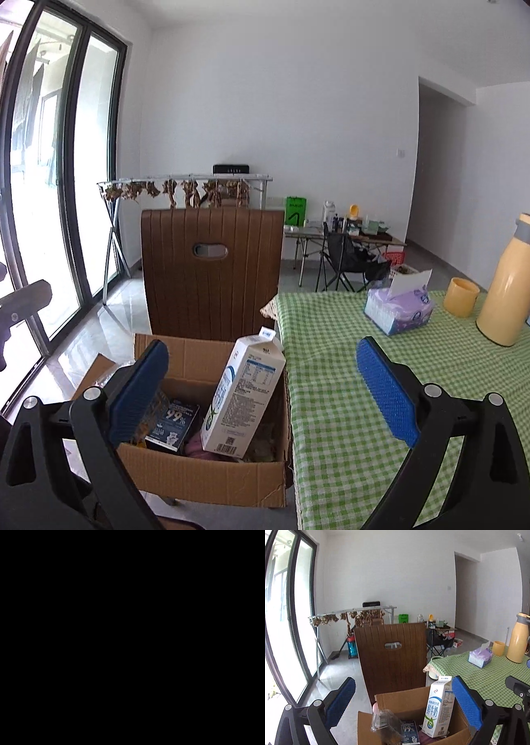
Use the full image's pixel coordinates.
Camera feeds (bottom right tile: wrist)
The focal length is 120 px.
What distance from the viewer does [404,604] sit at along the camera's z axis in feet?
8.045

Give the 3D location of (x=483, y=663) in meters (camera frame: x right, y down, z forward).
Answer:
(0.424, 0.125, 0.476)

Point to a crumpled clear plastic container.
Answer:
(385,724)

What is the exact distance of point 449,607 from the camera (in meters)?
2.710

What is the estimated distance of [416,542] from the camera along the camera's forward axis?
206.1 cm

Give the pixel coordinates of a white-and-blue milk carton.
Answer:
[438, 708]

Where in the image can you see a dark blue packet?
[410,731]

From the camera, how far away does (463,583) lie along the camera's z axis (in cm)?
342.6

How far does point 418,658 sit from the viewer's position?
68.3 cm

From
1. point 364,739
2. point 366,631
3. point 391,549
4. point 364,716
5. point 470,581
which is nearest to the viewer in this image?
point 364,739

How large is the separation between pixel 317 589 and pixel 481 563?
13.924 ft

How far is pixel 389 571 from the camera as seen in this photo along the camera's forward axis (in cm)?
218.7

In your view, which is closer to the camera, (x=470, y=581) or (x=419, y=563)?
(x=419, y=563)

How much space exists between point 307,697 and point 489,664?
2006 millimetres

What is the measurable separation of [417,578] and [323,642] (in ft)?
7.706

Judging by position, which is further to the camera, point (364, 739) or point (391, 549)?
point (391, 549)

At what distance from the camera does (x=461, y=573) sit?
3373mm

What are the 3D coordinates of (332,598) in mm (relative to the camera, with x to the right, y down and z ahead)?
(-1303, -782, 2088)

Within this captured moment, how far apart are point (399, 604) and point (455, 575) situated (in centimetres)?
162.8

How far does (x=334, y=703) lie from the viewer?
0.236ft
